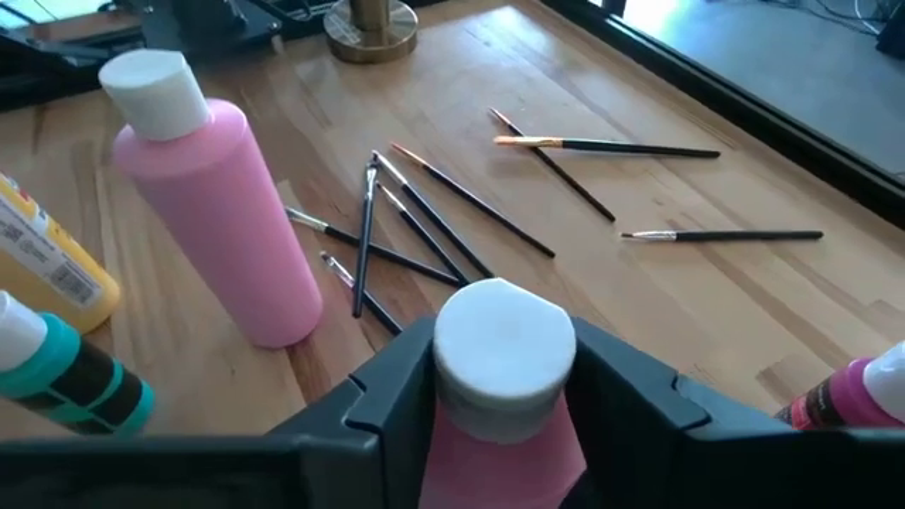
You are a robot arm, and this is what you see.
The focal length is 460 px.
Estimate how far from the lens the tall pink bottle at pixel (187, 153) is.

6.5 in

How wide is the white cap at pixel (149, 82), so I know how far to open the claw?

1.0 in

Judging by the image, how wide do you think the tall pink bottle at pixel (187, 153) is?

1.9 in

Any idea how far the tall pink bottle at pixel (187, 153) is from the white cap at pixel (149, 82)?

1.0 in

